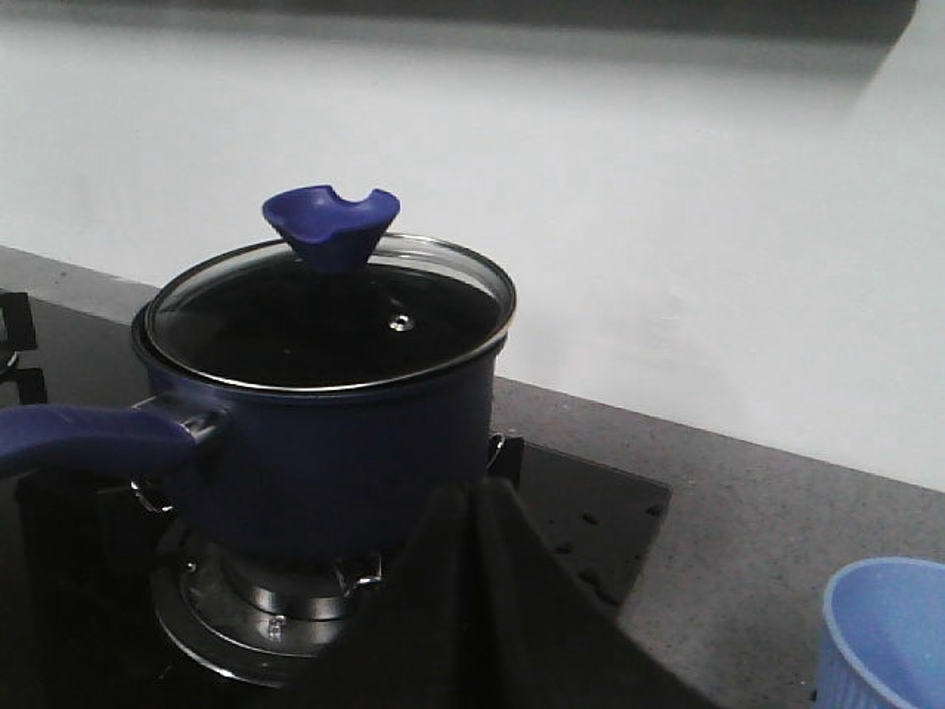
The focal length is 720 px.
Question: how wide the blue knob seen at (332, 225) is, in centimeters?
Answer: 5.0 centimeters or so.

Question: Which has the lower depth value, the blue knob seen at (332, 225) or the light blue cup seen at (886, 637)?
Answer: The nearer one is the light blue cup.

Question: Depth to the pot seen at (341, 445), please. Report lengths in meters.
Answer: The camera is 0.279 meters from the pot seen at (341, 445).

